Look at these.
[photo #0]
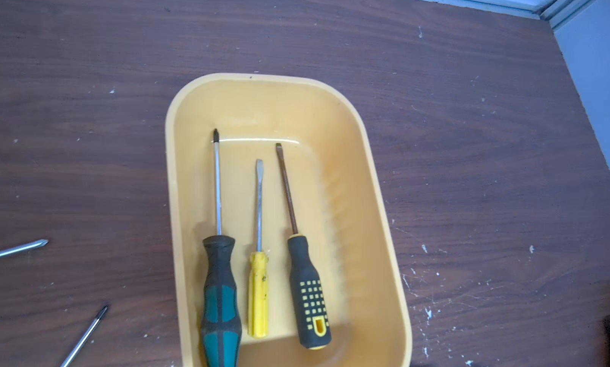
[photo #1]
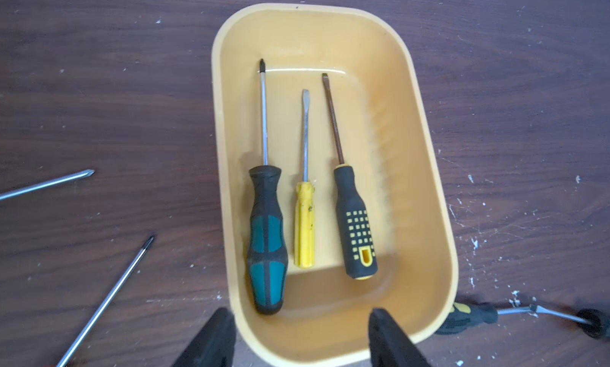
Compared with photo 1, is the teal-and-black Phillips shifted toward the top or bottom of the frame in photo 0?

bottom

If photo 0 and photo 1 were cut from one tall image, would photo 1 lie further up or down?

down

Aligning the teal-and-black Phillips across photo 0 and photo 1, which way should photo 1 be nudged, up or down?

down

